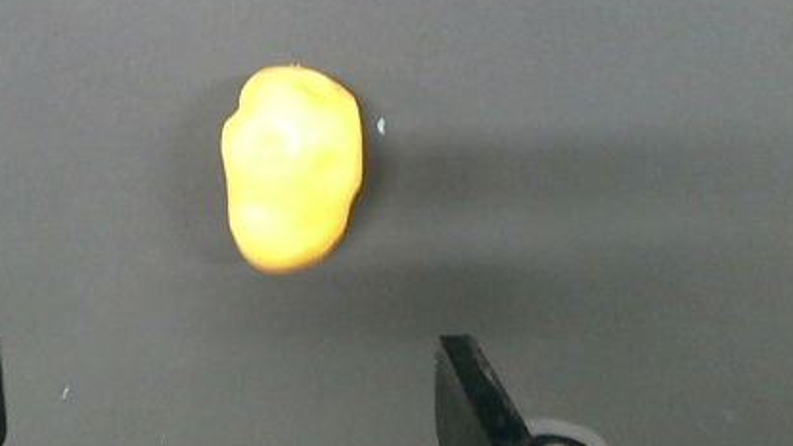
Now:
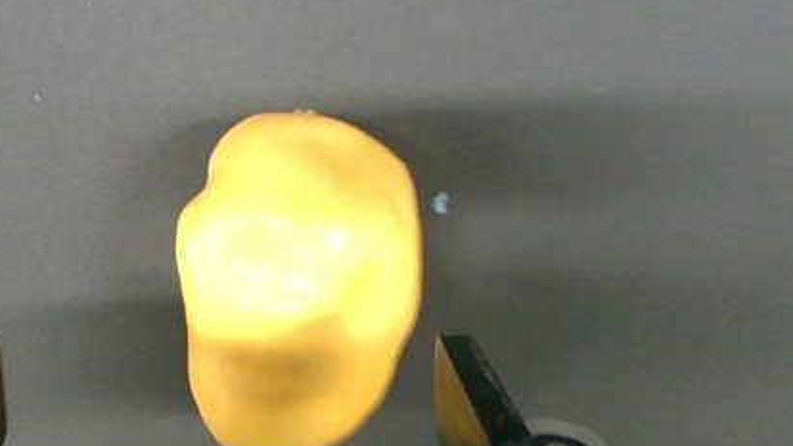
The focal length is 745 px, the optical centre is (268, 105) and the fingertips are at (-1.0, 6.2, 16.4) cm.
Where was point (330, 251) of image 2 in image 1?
[310, 141]
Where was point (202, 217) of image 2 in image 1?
[238, 123]
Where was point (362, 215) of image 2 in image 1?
[328, 122]
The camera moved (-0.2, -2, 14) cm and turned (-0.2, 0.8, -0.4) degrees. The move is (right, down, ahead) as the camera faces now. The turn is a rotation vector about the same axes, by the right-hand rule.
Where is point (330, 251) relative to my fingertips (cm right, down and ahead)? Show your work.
Same point in image 1: (310, 141)
Lens distortion: small
With the camera's turn undone = (310, 141) rotated by (0.2, -0.8, 0.4) degrees = (299, 139)
Shift in y = 139 − 251 = -112 px
Pixels from centre = 139 − 105 = 34 px
Depth = (focal length × move down − pixels from centre × move ahead) / shift = (745 × (-2) − 34 × 14) / (-112) = (-1490 − 476) / (-112) = -1966 / (-112) = 17.6 cm
Right of the camera = (x − centre x) × depth / focal length = (330 − 268) × 17.6 / 745 = 1.5 cm
Down from the camera = (y − centre y) × depth / focal length = (251 − 105) × 17.6 / 745 = 3.4 cm
From the fingertips = (right, down, depth) − fingertips = (1.5, 3.4, 17.6) − (-1.0, 6.2, 16.4) = (2.5, -2.8, 1.2) cm
If I closed now, would that point be between the fingertips? no
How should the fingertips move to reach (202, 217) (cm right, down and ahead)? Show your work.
Same point in image 1: (238, 123)
Lens distortion: small
With the camera's turn undone = (238, 123) rotated by (0.2, -0.8, 0.4) degrees = (227, 120)
Shift in y = 120 − 217 = -97 px
Pixels from centre = 120 − 105 = 15 px
Depth = (focal length × move down − pixels from centre × move ahead) / shift = (745 × (-2) − 15 × 14) / (-97) = (-1490 − 210) / (-97) = -1700 / (-97) = 17.5 cm
Right of the camera = (x − centre x) × depth / focal length = (202 − 268) × 17.5 / 745 = -1.6 cm
Down from the camera = (y − centre y) × depth / focal length = (217 − 105) × 17.5 / 745 = 2.6 cm
From the fingertips = (right, down, depth) − fingertips = (-1.6, 2.6, 17.5) − (-1.0, 6.2, 16.4) = (-0.6, -3.6, 1.1) cm
If I closed now, would that point be between the fingertips? no
